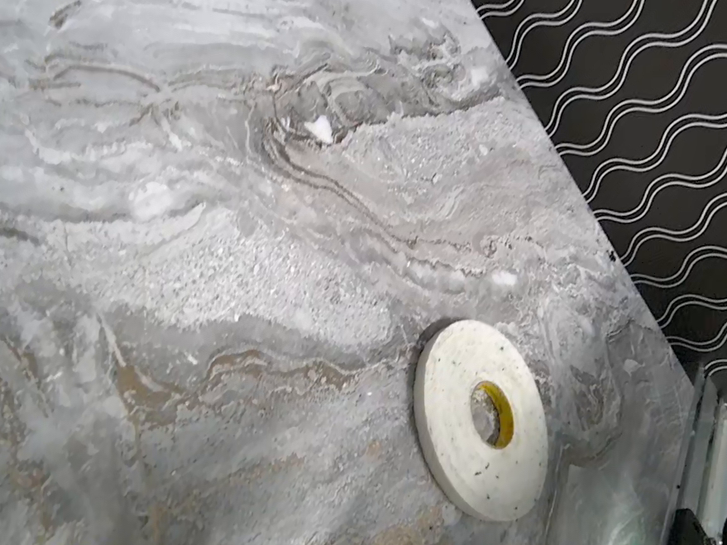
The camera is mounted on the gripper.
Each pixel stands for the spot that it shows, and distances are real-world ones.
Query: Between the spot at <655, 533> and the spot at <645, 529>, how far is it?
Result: 1.7 cm.
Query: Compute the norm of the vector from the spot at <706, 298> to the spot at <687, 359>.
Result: 7.9 cm.
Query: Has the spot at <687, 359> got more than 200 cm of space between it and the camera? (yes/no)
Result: No.
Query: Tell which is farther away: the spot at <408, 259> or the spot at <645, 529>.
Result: The spot at <645, 529>.
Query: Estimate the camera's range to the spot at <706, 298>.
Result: 59.8 cm.
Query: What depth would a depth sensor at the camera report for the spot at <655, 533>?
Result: 44.1 cm.
